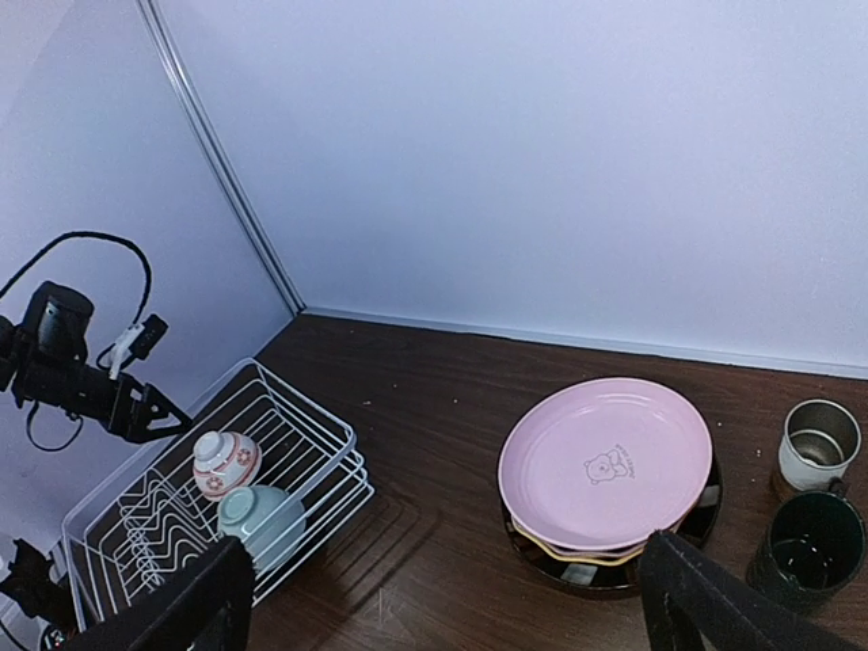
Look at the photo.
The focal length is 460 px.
For a robot that picked up the cup, which way would it carry it to reach the pink plate at pixel 606,461, left or right in the frame? Left
Would advancing the gripper 460 millimeters along its pointing direction carry the fingertips beyond the point level with the pink plate at pixel 606,461? Yes
